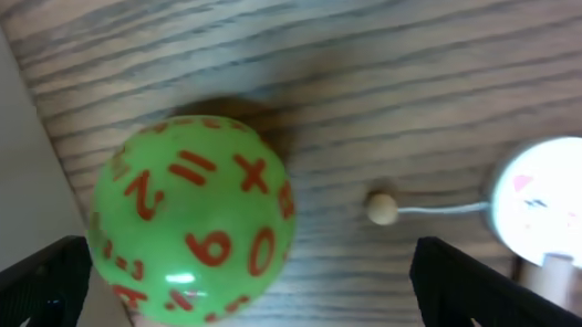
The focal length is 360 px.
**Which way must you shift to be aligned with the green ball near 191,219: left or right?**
Should be left.

